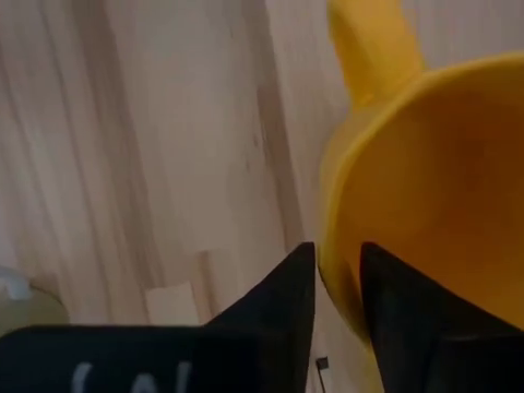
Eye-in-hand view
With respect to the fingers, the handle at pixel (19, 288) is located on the left.
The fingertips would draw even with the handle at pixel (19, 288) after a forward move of 16.4 cm.
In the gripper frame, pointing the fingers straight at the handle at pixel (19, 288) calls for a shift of 26.7 cm left and 12.2 cm down.
